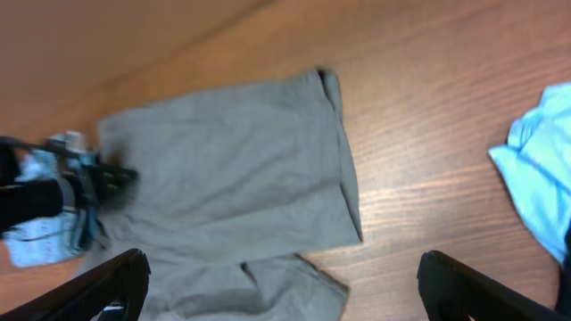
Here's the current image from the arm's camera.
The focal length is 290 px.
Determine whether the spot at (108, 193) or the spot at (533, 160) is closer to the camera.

spot at (533, 160)

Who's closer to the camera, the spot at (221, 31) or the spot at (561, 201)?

spot at (561, 201)

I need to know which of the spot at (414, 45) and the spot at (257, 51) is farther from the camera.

spot at (257, 51)

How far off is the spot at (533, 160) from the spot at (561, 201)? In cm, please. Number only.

4.9

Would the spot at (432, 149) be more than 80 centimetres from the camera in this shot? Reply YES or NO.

NO.

